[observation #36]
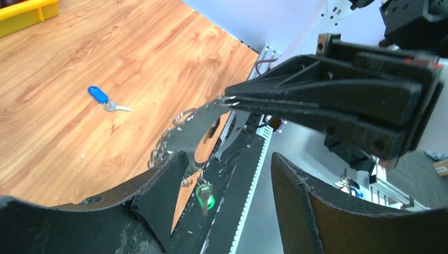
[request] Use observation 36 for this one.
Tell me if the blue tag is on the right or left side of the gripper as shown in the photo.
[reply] Left.
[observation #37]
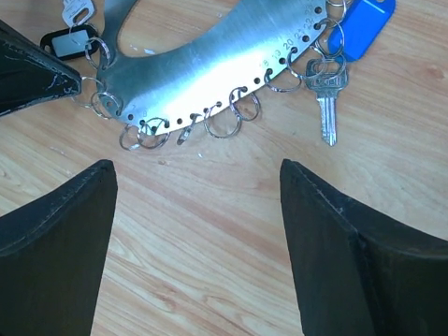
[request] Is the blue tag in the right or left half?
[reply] Right.
